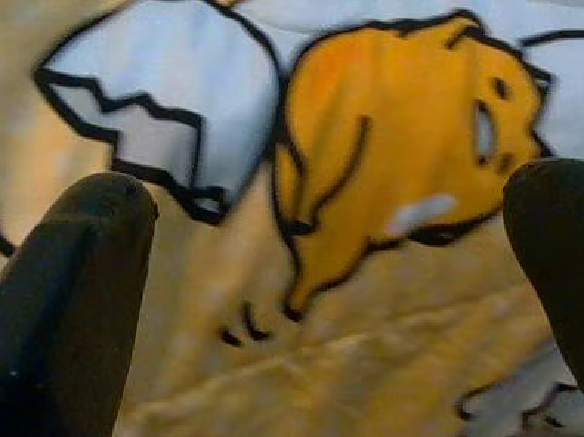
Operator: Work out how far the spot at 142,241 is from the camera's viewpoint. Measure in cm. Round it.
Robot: 10 cm
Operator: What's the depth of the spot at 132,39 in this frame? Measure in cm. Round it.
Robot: 26 cm
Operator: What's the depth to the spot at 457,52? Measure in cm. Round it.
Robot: 30 cm
